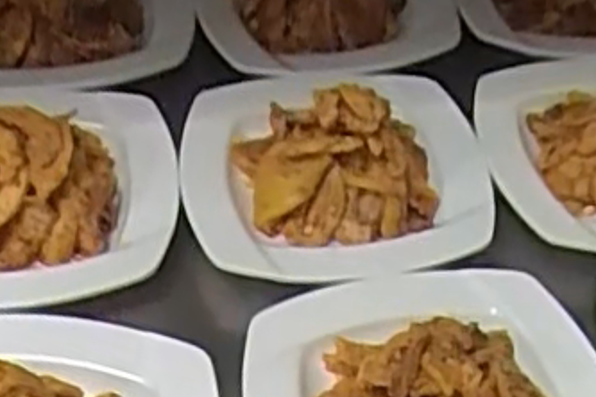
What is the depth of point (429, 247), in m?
0.579
